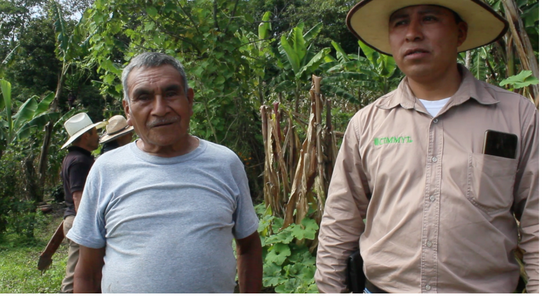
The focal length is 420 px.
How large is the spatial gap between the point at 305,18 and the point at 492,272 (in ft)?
40.7

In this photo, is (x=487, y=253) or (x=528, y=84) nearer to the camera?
(x=487, y=253)

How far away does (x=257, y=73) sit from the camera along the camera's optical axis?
5648 millimetres

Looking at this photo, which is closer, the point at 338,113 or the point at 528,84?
the point at 528,84

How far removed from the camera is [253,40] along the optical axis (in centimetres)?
625

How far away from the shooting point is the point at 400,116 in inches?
65.9

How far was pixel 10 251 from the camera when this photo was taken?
20.9 ft

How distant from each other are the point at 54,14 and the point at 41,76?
21.8 feet

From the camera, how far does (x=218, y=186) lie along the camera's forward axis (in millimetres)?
1604

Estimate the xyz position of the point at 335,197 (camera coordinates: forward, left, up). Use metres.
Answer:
(1.77, -0.26, -0.20)

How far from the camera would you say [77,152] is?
361 centimetres

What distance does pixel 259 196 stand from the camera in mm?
5703

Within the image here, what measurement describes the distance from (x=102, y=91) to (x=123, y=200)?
16.9ft

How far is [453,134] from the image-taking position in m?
1.56

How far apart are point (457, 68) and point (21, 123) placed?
8252 mm

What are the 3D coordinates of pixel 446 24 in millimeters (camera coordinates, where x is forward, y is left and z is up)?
(1675, -691, 492)

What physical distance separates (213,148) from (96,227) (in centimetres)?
52

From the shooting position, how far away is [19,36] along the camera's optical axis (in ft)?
50.7

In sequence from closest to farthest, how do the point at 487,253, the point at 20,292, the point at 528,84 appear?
the point at 487,253 < the point at 528,84 < the point at 20,292

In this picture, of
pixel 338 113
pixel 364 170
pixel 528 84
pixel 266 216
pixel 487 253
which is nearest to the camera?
pixel 487 253

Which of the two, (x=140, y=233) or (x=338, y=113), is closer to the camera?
(x=140, y=233)

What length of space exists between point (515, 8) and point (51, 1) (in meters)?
12.3

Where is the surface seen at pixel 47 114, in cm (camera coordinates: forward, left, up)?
(808, 429, 66)
